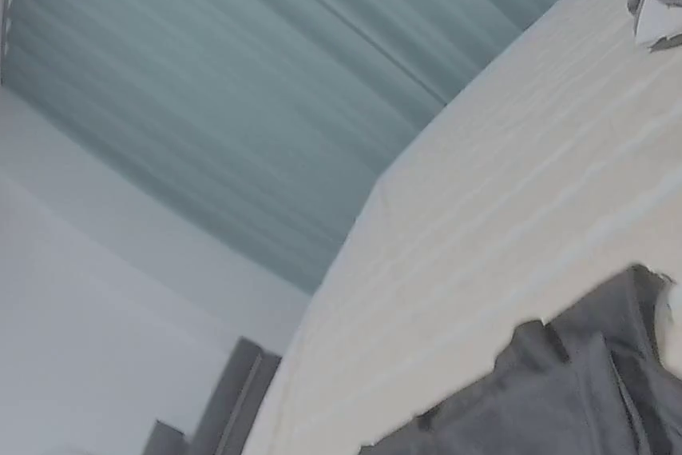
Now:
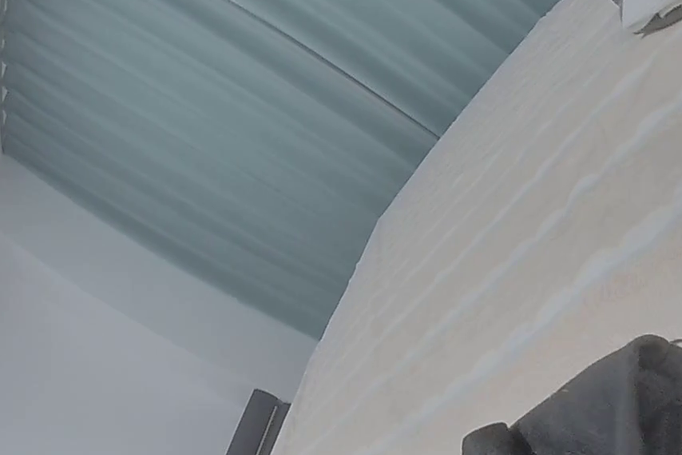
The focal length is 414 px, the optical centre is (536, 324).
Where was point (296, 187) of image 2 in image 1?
[299, 140]
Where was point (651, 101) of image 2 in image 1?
[651, 111]
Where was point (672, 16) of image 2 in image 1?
[675, 40]
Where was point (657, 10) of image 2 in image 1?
[664, 35]
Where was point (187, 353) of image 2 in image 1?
[176, 297]
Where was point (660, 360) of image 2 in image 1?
[644, 280]
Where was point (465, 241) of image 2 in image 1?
[487, 203]
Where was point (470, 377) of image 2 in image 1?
[500, 302]
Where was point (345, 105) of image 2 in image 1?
[355, 64]
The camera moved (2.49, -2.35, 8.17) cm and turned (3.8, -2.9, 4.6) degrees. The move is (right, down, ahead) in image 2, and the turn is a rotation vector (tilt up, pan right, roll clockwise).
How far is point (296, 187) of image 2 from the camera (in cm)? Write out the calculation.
In image 1: (299, 140)
Lens distortion: too large to triangulate
Depth ≈ 167.1 cm
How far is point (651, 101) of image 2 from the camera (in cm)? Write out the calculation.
In image 1: (651, 111)
Lens distortion: too large to triangulate
Depth ≈ 22.0 cm
